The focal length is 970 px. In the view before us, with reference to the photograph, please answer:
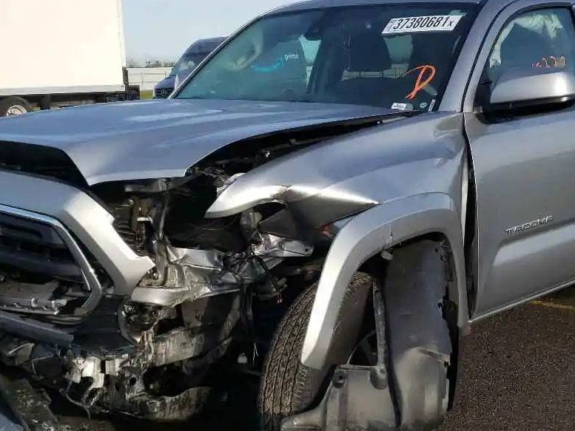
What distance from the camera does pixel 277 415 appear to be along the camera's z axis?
3123mm

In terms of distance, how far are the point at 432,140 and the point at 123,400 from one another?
1.61 metres

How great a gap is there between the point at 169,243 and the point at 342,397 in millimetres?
778

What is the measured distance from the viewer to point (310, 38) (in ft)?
16.3

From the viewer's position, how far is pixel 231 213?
312 centimetres

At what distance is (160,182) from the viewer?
3170 mm

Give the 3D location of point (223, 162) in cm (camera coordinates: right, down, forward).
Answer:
(-22, -18, 335)

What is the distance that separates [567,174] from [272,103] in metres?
1.44

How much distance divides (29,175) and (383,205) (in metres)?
1.26

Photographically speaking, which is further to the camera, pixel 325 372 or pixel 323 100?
pixel 323 100

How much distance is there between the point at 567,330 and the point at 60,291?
358cm

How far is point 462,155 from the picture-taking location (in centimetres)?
402

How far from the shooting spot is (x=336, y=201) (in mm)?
3353

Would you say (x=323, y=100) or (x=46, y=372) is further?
(x=323, y=100)

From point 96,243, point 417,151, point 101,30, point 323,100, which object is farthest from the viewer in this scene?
point 101,30

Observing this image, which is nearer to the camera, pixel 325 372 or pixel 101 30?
pixel 325 372

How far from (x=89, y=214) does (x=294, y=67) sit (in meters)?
2.00

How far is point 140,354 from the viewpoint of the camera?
10.4ft

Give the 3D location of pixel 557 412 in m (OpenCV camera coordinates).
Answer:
(1.27, 0.93, 4.51)

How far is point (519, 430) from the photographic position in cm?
430

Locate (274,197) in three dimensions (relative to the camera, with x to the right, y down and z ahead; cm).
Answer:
(-4, -6, 322)

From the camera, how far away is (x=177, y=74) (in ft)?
54.9

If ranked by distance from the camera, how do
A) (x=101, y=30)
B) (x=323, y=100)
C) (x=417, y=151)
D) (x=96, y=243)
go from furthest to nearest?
(x=101, y=30) → (x=323, y=100) → (x=417, y=151) → (x=96, y=243)
